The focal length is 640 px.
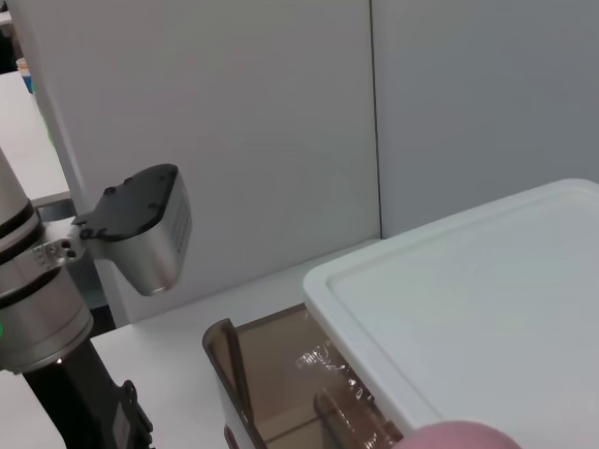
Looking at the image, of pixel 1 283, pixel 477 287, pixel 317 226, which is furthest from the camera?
pixel 317 226

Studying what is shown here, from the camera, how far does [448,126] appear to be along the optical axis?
822 mm

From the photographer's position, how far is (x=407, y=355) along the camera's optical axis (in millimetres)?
387

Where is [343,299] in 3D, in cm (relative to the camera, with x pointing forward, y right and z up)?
(42.8, 2.9, -5.0)

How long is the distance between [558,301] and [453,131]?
44.4 cm

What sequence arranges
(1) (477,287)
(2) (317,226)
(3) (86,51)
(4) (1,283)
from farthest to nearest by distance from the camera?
(2) (317,226) > (3) (86,51) > (1) (477,287) > (4) (1,283)

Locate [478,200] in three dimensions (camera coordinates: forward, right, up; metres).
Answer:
(0.851, 0.234, 0.031)

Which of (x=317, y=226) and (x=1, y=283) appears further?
(x=317, y=226)

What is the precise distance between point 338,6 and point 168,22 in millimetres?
204

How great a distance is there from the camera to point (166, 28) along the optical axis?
0.690 metres

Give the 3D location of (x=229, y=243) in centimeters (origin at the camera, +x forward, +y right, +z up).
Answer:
(87.7, -9.6, -2.6)

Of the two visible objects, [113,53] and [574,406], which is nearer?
[574,406]

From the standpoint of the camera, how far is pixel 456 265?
44.4cm

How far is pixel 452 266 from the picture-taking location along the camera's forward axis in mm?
444

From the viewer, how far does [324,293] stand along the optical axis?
430 millimetres

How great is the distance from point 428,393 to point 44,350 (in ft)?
0.731

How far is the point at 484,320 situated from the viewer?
40.5 cm

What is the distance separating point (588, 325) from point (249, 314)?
19.07 inches

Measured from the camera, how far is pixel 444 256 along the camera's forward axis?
1.477ft

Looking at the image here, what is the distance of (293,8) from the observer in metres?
0.740

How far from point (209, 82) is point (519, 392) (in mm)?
514

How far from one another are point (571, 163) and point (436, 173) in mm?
193

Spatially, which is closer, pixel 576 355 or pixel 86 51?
pixel 576 355
